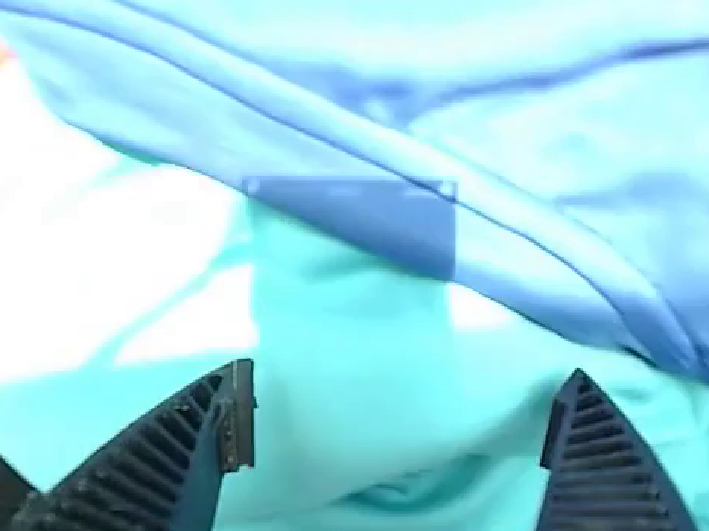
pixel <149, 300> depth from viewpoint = 6.4 inches
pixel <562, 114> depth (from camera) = 6.6 inches
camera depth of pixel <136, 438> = 4.2 inches
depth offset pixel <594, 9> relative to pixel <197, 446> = 2.4 inches
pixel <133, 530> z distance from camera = 3.5 inches
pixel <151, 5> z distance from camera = 6.4 inches
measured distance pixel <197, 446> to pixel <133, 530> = 0.9 inches
